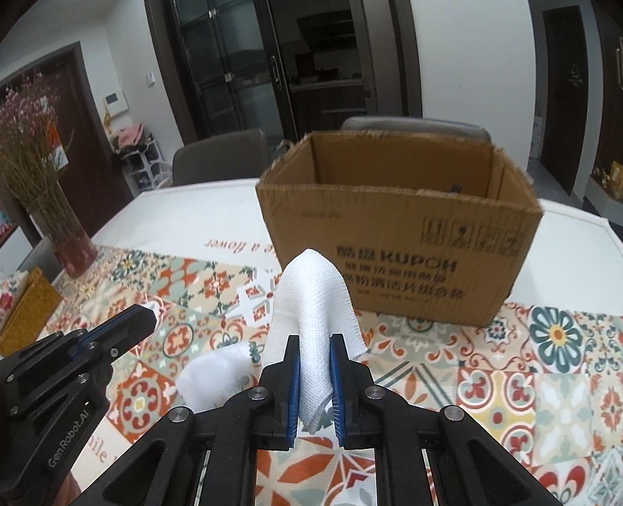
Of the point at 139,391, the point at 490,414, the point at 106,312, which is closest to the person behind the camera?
the point at 490,414

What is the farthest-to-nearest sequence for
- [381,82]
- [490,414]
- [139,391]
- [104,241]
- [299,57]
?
[299,57] > [381,82] > [104,241] > [139,391] > [490,414]

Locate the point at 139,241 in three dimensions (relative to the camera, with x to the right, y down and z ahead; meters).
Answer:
(-0.406, -0.036, 0.521)

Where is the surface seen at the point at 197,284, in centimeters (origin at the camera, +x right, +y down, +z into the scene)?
(-17.1, 4.5, 36.2)

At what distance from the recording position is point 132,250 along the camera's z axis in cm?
49.5

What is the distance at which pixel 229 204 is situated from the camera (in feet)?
1.790

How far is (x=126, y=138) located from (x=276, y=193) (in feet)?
6.720

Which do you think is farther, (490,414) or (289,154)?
(289,154)

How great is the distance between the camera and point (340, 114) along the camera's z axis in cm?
294.1

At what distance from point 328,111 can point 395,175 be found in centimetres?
317.3

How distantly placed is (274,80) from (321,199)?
1426mm

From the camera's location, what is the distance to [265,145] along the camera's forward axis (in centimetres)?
63.0

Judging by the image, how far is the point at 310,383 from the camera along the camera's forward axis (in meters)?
0.101

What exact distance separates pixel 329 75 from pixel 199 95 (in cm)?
215.3

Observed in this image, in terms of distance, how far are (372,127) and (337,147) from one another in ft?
1.018

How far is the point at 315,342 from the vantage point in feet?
0.362

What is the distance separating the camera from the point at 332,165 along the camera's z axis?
32.2 centimetres

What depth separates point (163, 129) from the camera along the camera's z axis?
5.155ft

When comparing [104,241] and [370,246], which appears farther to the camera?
[104,241]

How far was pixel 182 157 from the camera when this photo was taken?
0.721 metres

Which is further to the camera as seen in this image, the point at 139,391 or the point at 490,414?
the point at 139,391

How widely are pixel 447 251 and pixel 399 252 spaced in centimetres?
4.0

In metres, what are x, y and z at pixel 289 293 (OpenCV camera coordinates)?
(-0.012, 0.021, 0.136)
